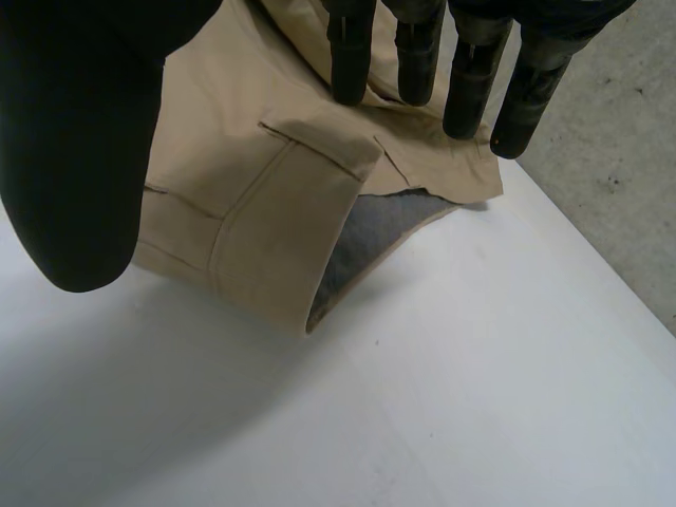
Question: From where the camera stands, is point x=648, y=402 or point x=296, y=343 closer?
(a) point x=296, y=343
(b) point x=648, y=402
Answer: a

Question: Please tell me the depth of point x=321, y=353 as seen from the camera.
(a) 19.0 cm
(b) 9.9 cm
Answer: a

Question: Under 29 cm from the camera, point x=656, y=374?
(a) No
(b) Yes
Answer: a

Question: Point x=321, y=353 and point x=648, y=402: distance?
(a) 11.9 cm
(b) 20.5 cm
(c) 60.7 cm
(d) 35.3 cm
Answer: d

Question: Range to point x=62, y=327?
(a) 96.6 cm
(b) 26.3 cm
(c) 50.4 cm
(d) 13.8 cm
Answer: d

Question: Depth ordering question: point x=574, y=483 in front of point x=619, y=208 relative to the camera?
(a) Yes
(b) No
Answer: a

Question: What distance separates point x=62, y=327 from point x=619, y=208?
(a) 107.9 cm
(b) 66.0 cm
Answer: b

